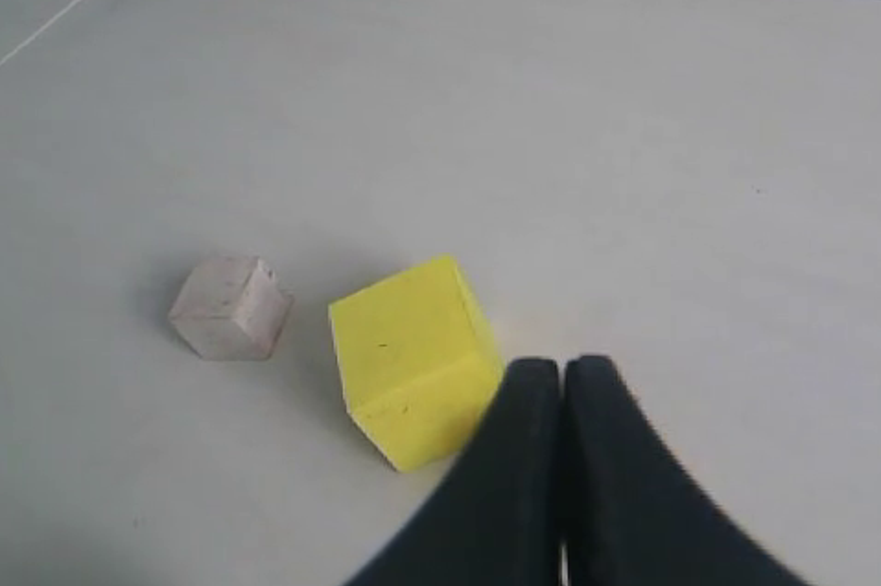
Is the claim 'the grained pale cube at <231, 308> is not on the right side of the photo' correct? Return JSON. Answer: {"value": "yes"}
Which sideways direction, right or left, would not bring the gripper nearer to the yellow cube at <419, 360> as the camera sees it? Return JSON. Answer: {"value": "right"}
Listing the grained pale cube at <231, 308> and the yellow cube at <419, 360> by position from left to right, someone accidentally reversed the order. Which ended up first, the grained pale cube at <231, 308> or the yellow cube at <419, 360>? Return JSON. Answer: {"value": "the yellow cube"}
